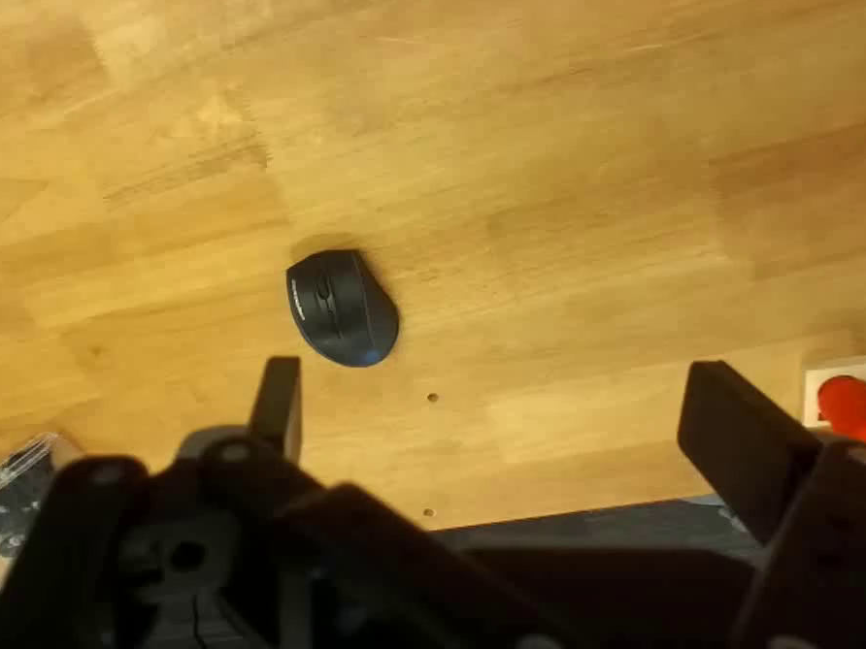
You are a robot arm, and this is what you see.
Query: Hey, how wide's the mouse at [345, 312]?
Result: 6.8 centimeters
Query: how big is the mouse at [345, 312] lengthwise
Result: 9.8 centimeters
